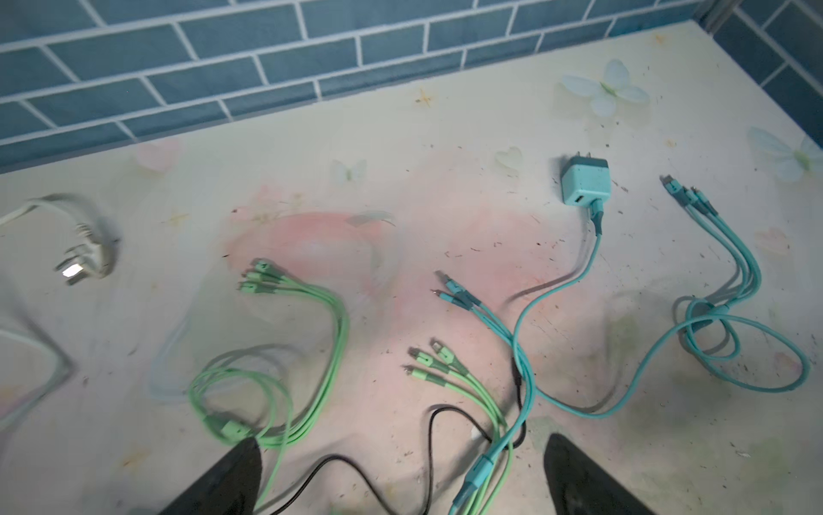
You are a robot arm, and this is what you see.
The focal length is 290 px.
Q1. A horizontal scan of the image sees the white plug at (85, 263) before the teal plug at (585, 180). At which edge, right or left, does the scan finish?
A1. Right

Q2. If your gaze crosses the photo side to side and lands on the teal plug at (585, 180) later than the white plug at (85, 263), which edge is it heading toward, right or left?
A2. Right

